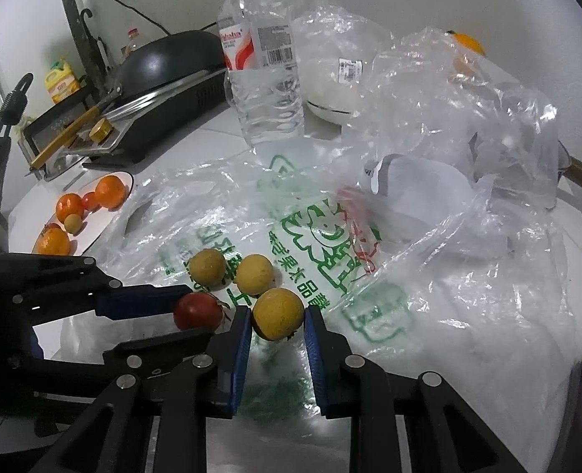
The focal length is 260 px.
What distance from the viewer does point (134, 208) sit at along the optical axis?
181 mm

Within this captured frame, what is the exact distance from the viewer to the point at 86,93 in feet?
2.359

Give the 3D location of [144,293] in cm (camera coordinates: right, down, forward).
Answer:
(-8.2, 3.1, 12.5)

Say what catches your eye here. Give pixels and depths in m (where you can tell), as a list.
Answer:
- yellow fruit [278, 318]: 0.111 m
- water bottle [263, 68]
- crumpled clear bag [467, 110]

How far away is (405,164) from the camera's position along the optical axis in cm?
12.8

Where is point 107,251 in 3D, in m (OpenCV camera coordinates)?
(-0.153, 0.011, 0.175)

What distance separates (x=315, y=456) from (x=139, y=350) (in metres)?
0.101

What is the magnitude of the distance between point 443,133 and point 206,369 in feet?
0.544

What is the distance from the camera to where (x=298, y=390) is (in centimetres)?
12.1

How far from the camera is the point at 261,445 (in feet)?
0.331

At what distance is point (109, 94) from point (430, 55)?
558 mm

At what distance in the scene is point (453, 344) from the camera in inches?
4.52

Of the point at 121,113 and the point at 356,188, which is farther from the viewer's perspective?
the point at 121,113

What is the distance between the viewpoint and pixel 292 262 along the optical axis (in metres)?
0.182

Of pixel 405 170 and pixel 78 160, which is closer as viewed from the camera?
pixel 405 170

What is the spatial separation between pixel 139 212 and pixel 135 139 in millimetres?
214

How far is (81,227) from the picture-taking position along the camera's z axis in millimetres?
252

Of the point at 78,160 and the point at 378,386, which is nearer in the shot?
the point at 378,386
